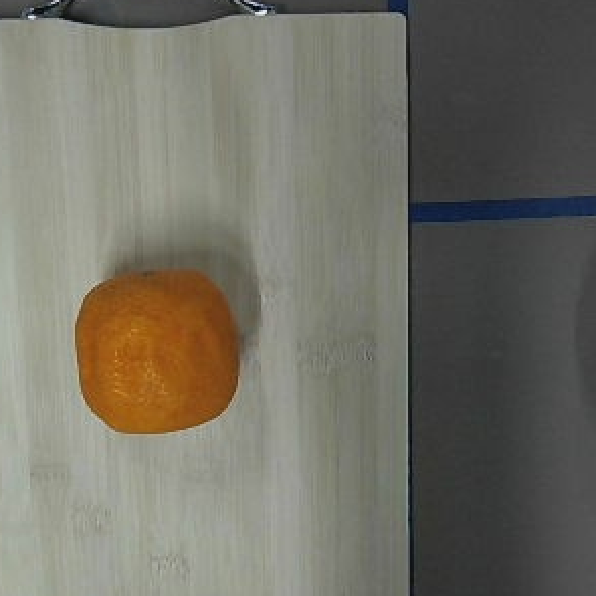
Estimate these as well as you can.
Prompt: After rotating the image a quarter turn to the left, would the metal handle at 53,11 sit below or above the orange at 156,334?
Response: below

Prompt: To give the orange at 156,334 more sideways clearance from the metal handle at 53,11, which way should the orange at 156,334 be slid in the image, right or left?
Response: right

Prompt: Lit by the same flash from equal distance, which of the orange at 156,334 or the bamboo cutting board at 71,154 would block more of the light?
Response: the bamboo cutting board

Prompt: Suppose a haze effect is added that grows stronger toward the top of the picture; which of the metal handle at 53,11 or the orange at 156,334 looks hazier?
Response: the metal handle

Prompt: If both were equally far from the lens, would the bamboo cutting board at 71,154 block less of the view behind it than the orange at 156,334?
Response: no

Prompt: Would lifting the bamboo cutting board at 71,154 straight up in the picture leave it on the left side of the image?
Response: yes

